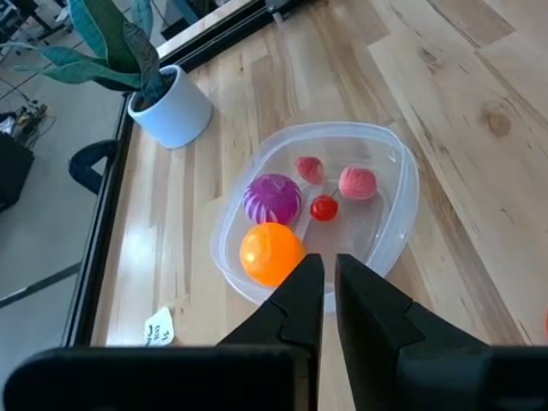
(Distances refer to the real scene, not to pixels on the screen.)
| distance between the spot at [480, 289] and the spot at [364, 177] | 0.124 m |
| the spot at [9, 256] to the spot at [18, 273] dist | 0.304 m |
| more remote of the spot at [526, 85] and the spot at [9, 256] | the spot at [9, 256] |
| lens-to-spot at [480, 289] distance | 0.238 m |
